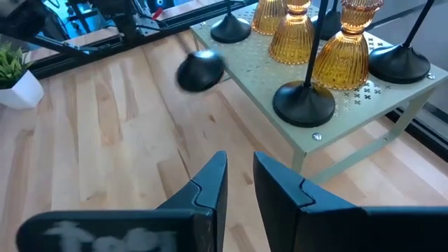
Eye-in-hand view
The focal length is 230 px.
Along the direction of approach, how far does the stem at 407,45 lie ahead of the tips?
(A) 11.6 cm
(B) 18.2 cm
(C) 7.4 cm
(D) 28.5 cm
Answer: B
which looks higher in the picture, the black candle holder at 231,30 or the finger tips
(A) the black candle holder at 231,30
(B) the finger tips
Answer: A
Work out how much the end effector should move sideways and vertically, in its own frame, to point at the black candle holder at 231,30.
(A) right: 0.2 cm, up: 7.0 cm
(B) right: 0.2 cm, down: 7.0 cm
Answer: A
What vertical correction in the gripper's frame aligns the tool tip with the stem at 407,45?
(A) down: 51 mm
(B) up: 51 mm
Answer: B
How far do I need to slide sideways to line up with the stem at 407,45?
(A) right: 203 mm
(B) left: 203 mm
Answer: A
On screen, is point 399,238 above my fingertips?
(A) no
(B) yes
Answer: A
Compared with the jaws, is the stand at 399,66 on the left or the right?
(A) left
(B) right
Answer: B
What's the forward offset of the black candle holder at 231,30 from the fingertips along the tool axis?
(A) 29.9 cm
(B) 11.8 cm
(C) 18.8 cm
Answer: A
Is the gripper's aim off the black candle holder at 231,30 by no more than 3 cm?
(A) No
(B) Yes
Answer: A
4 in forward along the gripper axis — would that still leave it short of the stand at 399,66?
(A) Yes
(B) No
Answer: A
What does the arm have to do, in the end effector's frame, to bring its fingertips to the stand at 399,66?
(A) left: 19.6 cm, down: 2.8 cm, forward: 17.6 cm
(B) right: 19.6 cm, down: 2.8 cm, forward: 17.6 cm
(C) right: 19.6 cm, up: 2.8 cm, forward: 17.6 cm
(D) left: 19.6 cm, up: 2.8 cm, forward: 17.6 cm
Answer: C
